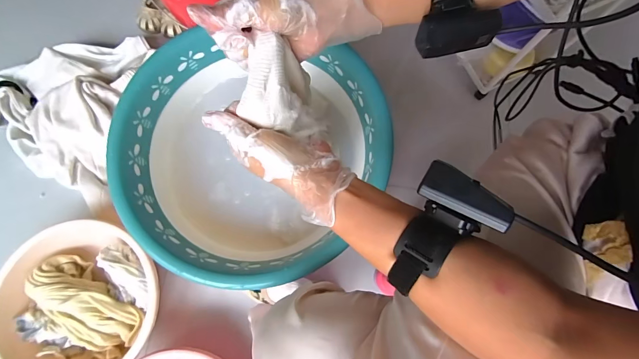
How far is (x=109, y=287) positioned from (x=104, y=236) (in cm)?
11.0

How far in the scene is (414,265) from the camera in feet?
0.76

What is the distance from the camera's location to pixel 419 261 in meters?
0.23

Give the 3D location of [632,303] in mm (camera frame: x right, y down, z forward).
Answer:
(270, 107, 273)

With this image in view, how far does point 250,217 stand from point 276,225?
42 millimetres

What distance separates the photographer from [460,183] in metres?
0.25

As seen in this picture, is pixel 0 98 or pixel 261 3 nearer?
pixel 261 3

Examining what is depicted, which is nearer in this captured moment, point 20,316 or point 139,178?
point 139,178

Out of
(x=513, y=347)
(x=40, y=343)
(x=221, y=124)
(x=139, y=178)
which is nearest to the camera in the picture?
(x=513, y=347)

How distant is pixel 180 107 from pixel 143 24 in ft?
1.78

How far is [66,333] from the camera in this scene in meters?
0.65

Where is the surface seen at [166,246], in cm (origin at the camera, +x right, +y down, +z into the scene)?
(-19.2, 8.4, 39.9)

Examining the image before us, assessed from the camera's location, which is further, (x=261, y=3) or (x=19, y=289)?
(x=19, y=289)

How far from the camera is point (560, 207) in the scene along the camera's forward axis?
0.32m

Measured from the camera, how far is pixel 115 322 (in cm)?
65.5

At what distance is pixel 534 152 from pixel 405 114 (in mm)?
600

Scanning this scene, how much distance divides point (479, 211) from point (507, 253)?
0.03 m

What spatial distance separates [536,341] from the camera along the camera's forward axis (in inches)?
7.50

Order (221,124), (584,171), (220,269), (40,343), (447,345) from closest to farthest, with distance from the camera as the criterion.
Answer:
(447,345), (221,124), (584,171), (220,269), (40,343)

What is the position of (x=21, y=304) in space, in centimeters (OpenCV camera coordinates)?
(-62.9, 26.5, 66.9)

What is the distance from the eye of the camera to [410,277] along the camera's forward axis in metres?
0.24

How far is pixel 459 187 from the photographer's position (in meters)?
0.24

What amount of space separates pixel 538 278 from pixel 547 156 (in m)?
0.20
